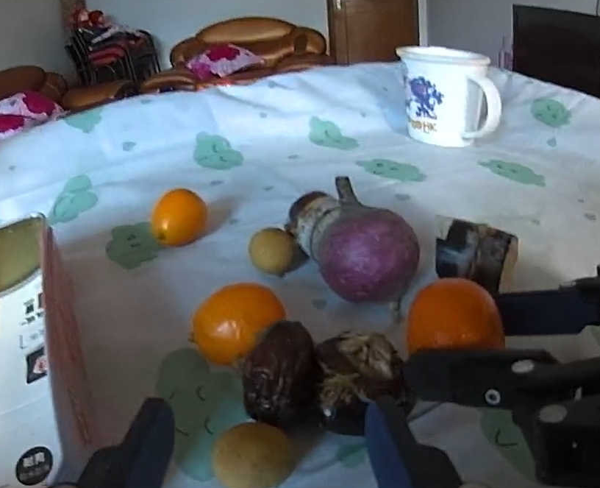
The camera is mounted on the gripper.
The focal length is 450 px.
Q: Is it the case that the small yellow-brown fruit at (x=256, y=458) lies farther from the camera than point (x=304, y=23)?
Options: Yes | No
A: No
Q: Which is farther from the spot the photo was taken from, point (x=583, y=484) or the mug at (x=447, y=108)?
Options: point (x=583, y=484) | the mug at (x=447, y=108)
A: the mug at (x=447, y=108)
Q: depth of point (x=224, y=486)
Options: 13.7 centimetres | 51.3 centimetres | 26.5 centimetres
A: 13.7 centimetres
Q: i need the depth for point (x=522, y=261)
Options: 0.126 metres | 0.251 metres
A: 0.251 metres
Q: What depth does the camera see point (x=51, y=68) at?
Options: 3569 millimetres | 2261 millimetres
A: 3569 millimetres
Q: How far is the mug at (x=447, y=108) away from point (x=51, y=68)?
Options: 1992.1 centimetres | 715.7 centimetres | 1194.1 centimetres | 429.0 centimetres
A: 429.0 centimetres
